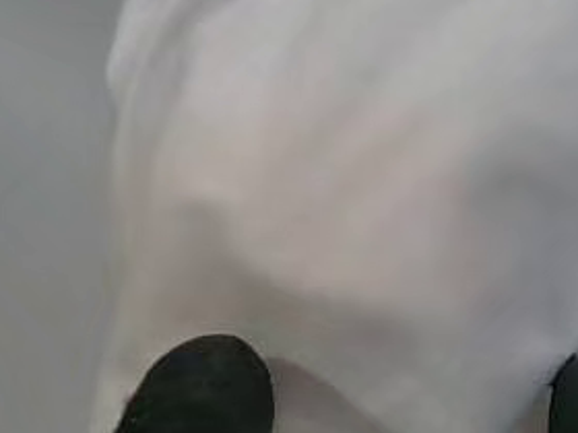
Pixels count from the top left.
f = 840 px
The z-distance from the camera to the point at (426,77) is 11.1 centimeters.
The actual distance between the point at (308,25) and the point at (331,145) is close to 3.1 centimeters.
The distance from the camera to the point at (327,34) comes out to 13.1 centimeters.
